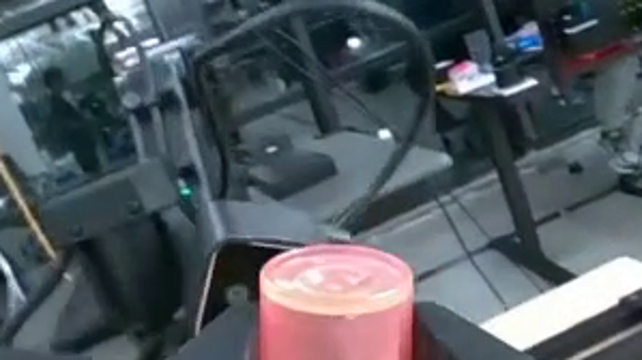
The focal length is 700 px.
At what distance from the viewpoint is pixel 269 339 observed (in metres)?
0.097

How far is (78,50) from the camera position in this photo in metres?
3.264

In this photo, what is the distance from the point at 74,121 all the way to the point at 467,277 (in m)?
1.984

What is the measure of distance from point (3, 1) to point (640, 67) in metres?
2.845

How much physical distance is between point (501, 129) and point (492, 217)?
31.29 inches

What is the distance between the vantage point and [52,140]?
3.327 meters

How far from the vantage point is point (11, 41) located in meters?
3.193

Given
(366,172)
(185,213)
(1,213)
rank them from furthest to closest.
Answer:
1. (1,213)
2. (366,172)
3. (185,213)

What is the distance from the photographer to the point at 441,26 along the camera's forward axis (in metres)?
3.674

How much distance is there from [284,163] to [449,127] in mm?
2868

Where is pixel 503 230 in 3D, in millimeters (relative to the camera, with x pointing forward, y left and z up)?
(3310, -850, -239)

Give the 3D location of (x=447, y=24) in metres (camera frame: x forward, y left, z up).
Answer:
(3.673, -0.648, 0.801)

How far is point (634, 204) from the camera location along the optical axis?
3138 mm

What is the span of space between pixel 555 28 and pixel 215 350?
7.769 ft

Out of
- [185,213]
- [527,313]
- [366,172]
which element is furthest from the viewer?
[366,172]

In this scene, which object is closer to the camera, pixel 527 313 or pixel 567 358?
pixel 567 358

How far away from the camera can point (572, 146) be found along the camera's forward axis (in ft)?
12.496

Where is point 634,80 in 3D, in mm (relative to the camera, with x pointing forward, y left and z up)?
(3078, -1340, 426)

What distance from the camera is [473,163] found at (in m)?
3.970

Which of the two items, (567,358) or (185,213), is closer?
(185,213)

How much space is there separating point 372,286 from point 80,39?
11.211 ft

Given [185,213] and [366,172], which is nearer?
[185,213]

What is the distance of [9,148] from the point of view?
129.66 inches
